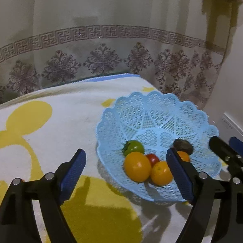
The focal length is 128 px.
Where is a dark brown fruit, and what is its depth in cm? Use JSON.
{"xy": [183, 146], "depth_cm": 19.9}
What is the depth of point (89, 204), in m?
0.148
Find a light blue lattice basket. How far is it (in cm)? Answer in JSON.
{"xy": [158, 114], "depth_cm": 27.2}
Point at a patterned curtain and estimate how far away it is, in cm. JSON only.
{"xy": [102, 58], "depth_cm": 43.6}
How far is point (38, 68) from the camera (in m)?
0.336
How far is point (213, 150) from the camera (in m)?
0.122
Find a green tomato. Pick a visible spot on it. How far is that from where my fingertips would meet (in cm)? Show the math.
Where the fingertips would meet: at (125, 149), depth ≈ 13.1 cm
Green tomato: at (134, 147), depth ≈ 19.0 cm
Ahead = object depth − fingertip depth = 19.0 − 13.1 = 5.9 cm
Right of the fingertips ≈ 1.2 cm
Down from the fingertips ≈ 1.4 cm
Straight-line distance = √(ahead² + right² + down²) = √(5.9² + 1.2² + 1.4²) = 6.2 cm
